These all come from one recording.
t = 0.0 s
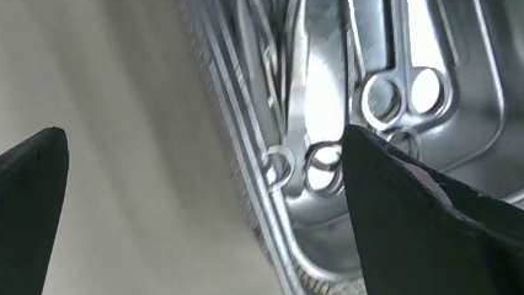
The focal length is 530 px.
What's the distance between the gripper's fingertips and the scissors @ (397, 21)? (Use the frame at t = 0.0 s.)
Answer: 6.5in away.
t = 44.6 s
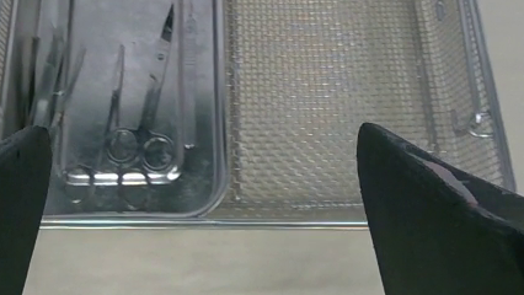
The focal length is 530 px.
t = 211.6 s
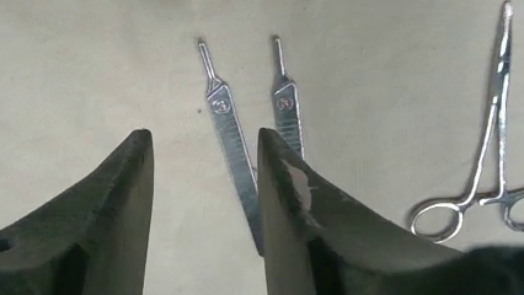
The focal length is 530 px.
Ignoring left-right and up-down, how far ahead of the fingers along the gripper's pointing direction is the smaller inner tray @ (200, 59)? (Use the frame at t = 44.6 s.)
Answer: About 7.9in along the axis.
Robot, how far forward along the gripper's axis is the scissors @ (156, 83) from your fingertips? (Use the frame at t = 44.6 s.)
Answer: 7.1in from the fingertips.
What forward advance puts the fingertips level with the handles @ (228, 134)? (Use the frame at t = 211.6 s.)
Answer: 1.5in or so.
